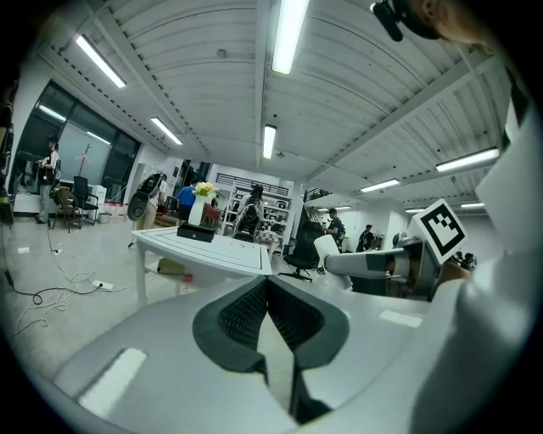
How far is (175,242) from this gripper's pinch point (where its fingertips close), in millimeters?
728

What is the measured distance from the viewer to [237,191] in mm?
4290

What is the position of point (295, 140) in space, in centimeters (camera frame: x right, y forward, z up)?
(60.7, 265.3, 172.9)

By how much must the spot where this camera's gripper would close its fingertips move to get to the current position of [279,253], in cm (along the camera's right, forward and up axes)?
(32.5, 390.3, -116.4)

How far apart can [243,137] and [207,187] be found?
8.917 feet

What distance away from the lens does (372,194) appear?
413.0 centimetres

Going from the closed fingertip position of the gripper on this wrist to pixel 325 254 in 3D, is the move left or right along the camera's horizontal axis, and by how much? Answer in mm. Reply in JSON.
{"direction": "right", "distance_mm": 72}

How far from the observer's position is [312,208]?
5.53 metres

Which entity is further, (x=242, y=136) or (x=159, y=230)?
(x=242, y=136)

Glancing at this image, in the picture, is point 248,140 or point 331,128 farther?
point 248,140

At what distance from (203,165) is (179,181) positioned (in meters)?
1.29

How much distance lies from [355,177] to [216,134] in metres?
4.25

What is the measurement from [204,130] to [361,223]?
667.6 cm

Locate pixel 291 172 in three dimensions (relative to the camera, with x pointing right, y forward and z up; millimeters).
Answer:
(816, 4523, 1584)

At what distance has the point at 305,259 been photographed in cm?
220.6

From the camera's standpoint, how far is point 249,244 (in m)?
1.07

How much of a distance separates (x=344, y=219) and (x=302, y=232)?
4027mm

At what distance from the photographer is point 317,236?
7.578 ft

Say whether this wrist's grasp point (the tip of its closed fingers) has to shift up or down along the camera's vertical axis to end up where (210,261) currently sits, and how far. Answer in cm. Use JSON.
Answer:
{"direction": "down", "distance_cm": 15.9}

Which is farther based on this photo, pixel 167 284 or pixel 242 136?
pixel 242 136

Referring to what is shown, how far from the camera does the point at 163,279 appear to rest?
1.730 feet

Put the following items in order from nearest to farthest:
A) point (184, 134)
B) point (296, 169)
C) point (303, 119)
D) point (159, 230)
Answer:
point (159, 230) < point (303, 119) < point (184, 134) < point (296, 169)

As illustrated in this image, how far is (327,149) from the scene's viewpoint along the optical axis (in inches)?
105.20

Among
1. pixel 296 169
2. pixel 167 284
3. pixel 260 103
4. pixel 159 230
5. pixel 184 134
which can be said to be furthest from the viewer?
pixel 296 169

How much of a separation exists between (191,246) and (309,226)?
2.18m

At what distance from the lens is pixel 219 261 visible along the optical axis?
565mm

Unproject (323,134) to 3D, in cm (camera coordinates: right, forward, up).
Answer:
(110.0, 221.5, 164.4)
